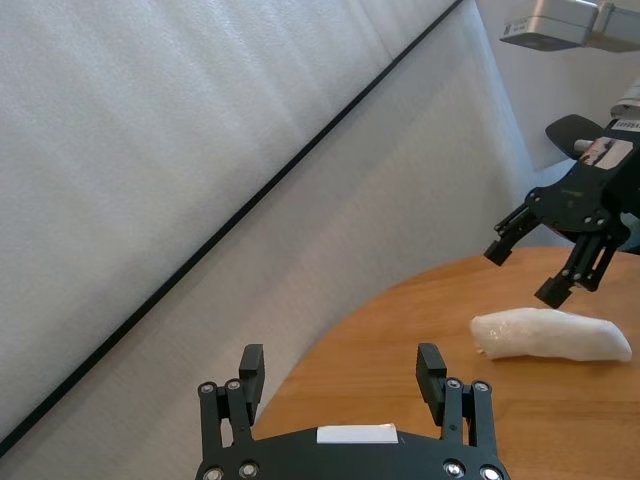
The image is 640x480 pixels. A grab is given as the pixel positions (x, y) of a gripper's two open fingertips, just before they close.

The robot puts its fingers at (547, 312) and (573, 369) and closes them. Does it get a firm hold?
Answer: Yes

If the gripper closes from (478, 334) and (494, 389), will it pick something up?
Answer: No

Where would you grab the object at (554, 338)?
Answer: [[544, 307], [547, 375]]

